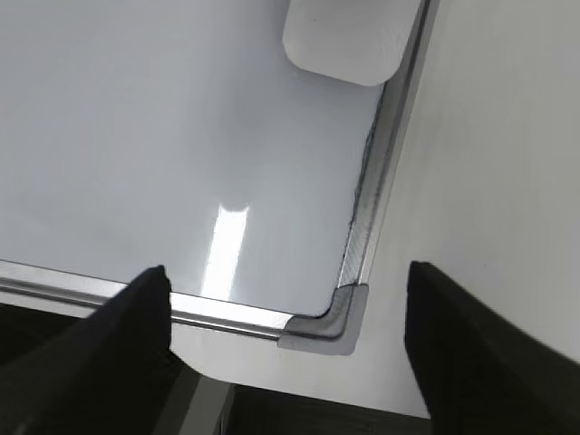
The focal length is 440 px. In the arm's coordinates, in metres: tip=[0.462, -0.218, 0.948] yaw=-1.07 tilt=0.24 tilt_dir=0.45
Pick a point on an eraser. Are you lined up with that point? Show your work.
Eraser: at (348, 41)
Spot straight below the gripper: (279, 200)
Offset right in the image ≈ 0.036 m
Offset up in the image ≈ 0.087 m
Image right, in the arm's axes = (cos(yaw), sin(yaw)) = (cos(-1.07), sin(-1.07)) = (0.480, -0.877)
Image up, in the arm's axes = (-sin(yaw), cos(yaw)) = (0.877, 0.480)
Move = offset right · image right + offset up · image up = 0.036 · (0.480, -0.877) + 0.087 · (0.877, 0.480) = (0.094, 0.010) m
Target = tip + move = (0.462, -0.218) + (0.094, 0.010) = (0.556, -0.208) m
Distance to move = √(0.094² + 0.010²) = 0.095 m
Lined up (within 0.02 m)? 0.095 ≥ 0.02, so no
